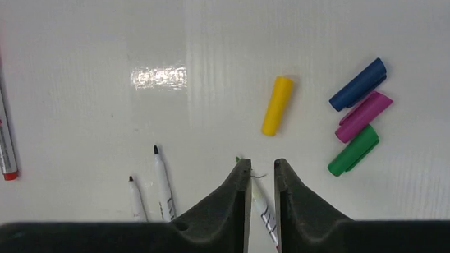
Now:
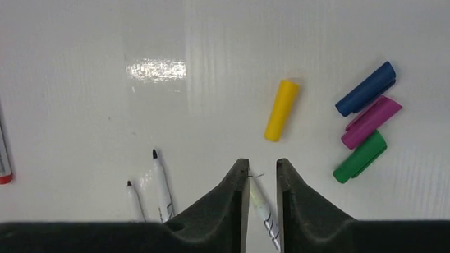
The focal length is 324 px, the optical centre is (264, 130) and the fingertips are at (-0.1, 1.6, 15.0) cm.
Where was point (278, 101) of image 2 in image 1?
[274, 96]
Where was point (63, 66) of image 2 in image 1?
[69, 66]
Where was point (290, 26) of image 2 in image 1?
[285, 26]
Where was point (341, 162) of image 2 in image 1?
[335, 155]
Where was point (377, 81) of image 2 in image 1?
[368, 77]
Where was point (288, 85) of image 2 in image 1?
[284, 81]
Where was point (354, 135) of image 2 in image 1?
[347, 129]
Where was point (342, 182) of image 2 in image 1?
[336, 175]
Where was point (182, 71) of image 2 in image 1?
[183, 69]
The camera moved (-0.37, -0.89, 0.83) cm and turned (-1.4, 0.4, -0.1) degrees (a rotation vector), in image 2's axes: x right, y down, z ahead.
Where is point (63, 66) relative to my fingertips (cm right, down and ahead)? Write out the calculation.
Same point in image 1: (69, 66)
Lens distortion: small
With the camera's turn undone = (69, 66) rotated by (1.4, -0.4, 0.1) degrees = (65, 57)
Shift in y = 57 - 66 = -9 px, too small to triangulate
Estimated depth ~ 24.4 cm
Right of the camera ~ -15.4 cm
Down from the camera ~ -4.9 cm
From the fingertips = (right, down, depth) - fingertips = (-15.4, -4.9, 24.4) - (-0.1, 1.6, 15.0) = (-15.3, -6.5, 9.4) cm
Between the fingers? no
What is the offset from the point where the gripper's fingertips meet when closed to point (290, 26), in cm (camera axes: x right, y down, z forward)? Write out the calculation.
Same point in image 1: (285, 26)
Lens distortion: small
With the camera's turn undone = (285, 26) rotated by (1.4, -0.4, 0.1) degrees = (283, 17)
Shift in y = 17 - 26 = -9 px, too small to triangulate
Estimated depth ~ 20.7 cm
Right of the camera = (x - centre x) * depth / focal length = (290 - 264) * 20.7 / 324 = 1.7 cm
Down from the camera = (y - centre y) * depth / focal length = (26 - 130) * 20.7 / 324 = -6.6 cm
From the fingertips = (right, down, depth) - fingertips = (1.7, -6.6, 20.7) - (-0.1, 1.6, 15.0) = (1.8, -8.2, 5.7) cm
Between the fingers? no
